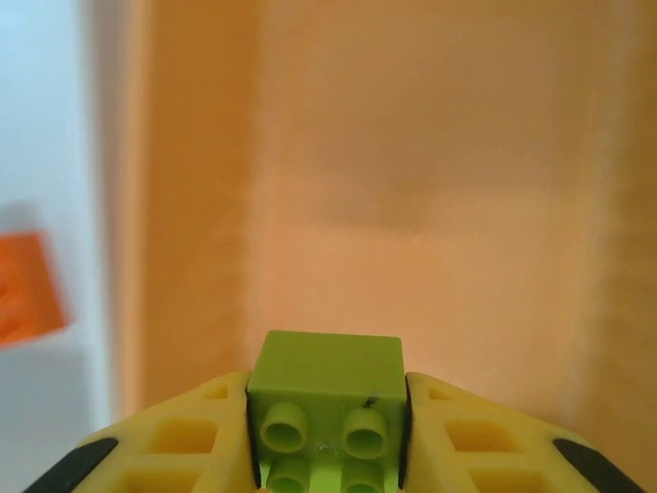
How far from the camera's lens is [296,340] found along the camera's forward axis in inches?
3.31

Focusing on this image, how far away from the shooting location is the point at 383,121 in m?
0.156

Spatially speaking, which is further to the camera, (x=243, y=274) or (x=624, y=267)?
(x=243, y=274)

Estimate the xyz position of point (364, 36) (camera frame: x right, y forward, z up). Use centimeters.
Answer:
(1.2, 15.4, 8.0)

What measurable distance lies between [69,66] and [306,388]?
0.615ft

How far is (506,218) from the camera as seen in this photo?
0.500 ft

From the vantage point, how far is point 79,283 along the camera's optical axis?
187 millimetres

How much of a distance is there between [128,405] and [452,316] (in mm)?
117

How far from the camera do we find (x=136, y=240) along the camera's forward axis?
11.4 cm

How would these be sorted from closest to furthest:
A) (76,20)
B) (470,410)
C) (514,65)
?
(470,410), (514,65), (76,20)

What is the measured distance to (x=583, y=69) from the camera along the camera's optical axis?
0.142m

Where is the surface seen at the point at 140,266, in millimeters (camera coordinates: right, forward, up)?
(-56, 116, -7)

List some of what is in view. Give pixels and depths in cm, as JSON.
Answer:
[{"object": "light green brick", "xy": [326, 365], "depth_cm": 7.7}]

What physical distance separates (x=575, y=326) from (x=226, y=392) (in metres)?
0.134

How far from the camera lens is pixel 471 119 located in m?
0.151

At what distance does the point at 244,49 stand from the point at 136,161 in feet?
0.223

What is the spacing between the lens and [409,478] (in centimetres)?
6.9

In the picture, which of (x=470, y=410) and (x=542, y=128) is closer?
(x=470, y=410)
